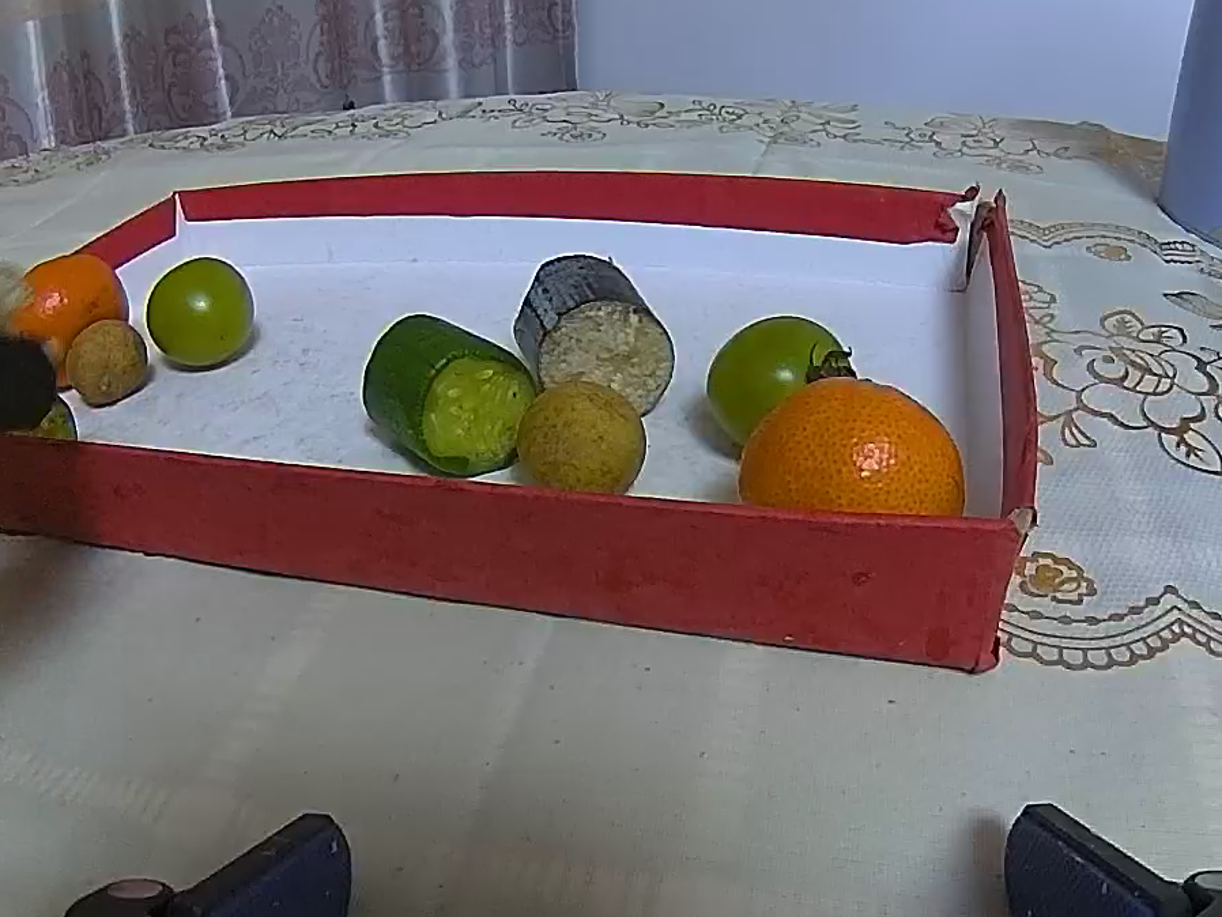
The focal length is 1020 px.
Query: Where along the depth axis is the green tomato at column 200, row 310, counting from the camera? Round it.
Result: 28 centimetres
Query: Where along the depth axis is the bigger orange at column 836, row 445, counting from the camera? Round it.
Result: 18 centimetres
